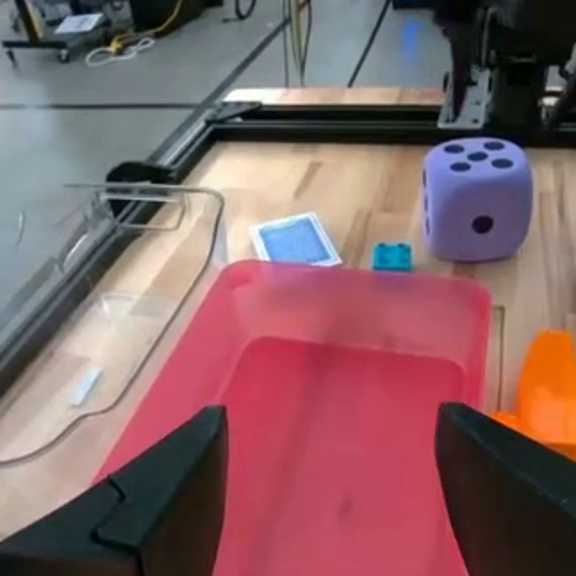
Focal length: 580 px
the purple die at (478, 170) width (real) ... 8cm.
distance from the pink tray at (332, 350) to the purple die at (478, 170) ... 18cm.
